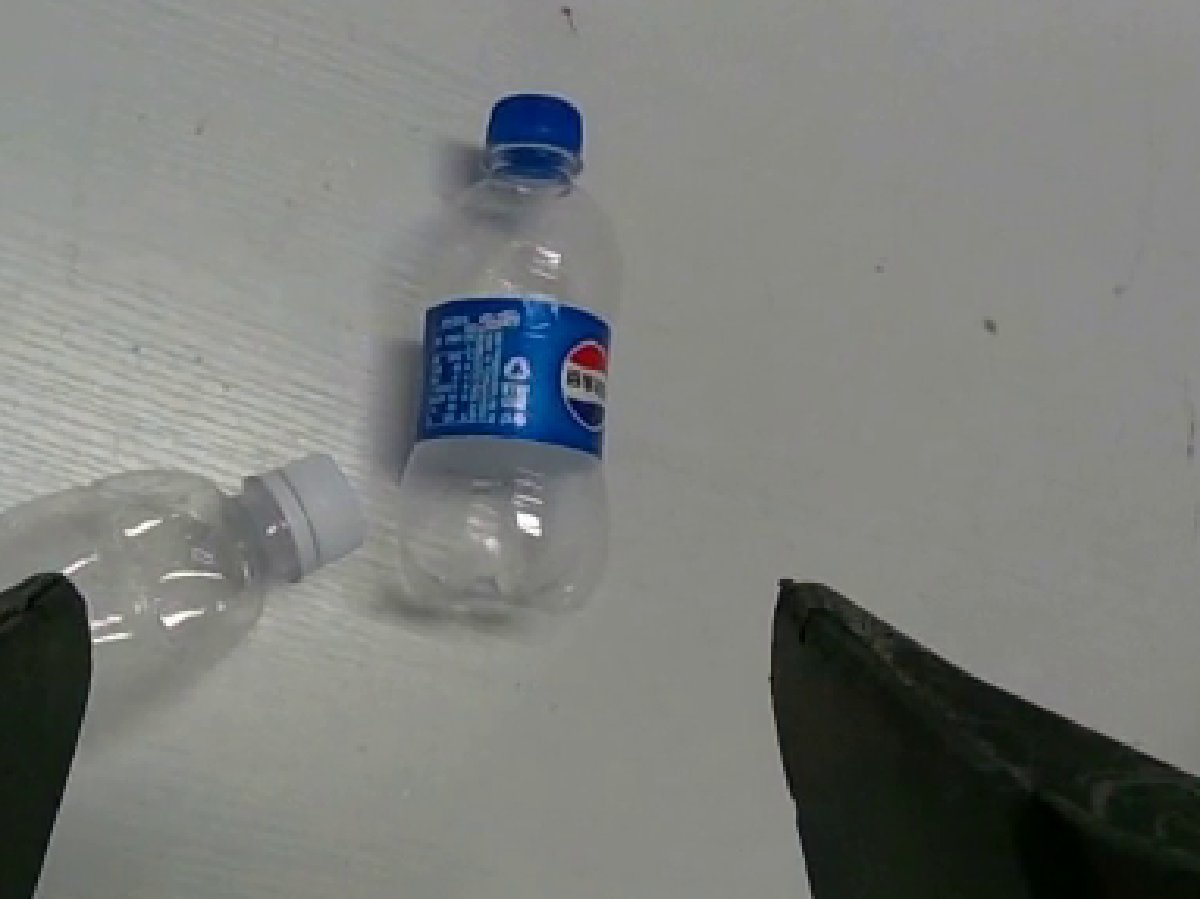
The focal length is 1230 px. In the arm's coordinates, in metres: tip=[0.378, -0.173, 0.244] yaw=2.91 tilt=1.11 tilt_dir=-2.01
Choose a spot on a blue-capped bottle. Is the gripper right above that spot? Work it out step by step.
Blue-capped bottle: at (502, 487)
Going straight down, the gripper lands at: (148, 660)
Error right in the picture ~ 0.093 m
Error up in the picture ~ 0.051 m
Picture right, in the arm's axes = (cos(yaw), sin(yaw)) = (cos(2.91), sin(2.91)) = (-0.973, 0.230)
Picture up, in the arm's axes = (-sin(yaw), cos(yaw)) = (-0.230, -0.973)
Move = error right * picture right + error up * picture up = 0.093 * (-0.973, 0.230) + 0.051 * (-0.230, -0.973) = (-0.102, -0.028) m
Goal = tip + move = (0.378, -0.173) + (-0.102, -0.028) = (0.276, -0.201) m
Distance to move = sqrt((-0.102)**2 + (-0.028)**2) = 0.106 m
Lined up (within 0.02 m)? 0.106 >= 0.02, so no
